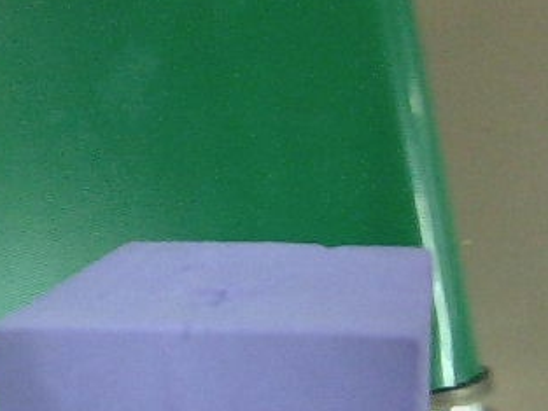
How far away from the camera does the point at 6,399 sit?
11.2cm

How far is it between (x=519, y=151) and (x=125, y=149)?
133 mm

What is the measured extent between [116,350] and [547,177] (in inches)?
8.21

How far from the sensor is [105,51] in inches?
9.05

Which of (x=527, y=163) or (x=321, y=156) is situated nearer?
(x=321, y=156)

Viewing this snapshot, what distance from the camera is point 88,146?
0.767 feet

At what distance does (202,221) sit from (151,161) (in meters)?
0.022

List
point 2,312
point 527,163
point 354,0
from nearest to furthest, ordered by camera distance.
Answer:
point 354,0, point 2,312, point 527,163

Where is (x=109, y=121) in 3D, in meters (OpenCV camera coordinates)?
(-0.047, -0.024, 0.232)

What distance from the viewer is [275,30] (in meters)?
0.222

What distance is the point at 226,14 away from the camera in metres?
0.224

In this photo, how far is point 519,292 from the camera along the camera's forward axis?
28.7cm

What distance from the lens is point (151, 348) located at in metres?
0.107

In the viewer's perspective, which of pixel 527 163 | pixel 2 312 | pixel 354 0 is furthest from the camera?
pixel 527 163

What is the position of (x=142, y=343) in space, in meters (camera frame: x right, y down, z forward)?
(-0.018, 0.019, 0.107)

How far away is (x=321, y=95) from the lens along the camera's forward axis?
0.729 ft

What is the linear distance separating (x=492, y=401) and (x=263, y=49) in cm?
15.3

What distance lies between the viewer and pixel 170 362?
10.7cm

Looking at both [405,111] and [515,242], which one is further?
[515,242]

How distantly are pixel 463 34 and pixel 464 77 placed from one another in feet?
0.046

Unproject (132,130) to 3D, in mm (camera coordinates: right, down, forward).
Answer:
(-40, -22, 231)

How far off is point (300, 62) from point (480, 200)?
9.7cm
